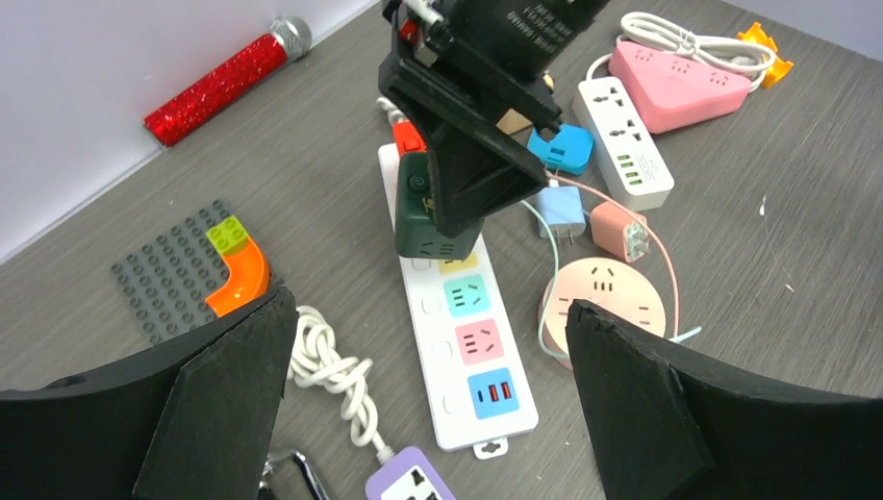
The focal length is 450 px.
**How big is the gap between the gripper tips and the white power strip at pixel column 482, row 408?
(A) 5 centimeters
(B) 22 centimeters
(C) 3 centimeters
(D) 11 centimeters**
B

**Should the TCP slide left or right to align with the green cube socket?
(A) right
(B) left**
B

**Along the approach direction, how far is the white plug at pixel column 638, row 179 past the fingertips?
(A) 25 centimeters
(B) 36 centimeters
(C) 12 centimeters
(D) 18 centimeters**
A

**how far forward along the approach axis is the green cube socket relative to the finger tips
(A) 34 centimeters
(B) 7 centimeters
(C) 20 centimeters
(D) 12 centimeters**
D

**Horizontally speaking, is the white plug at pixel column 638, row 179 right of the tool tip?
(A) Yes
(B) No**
A

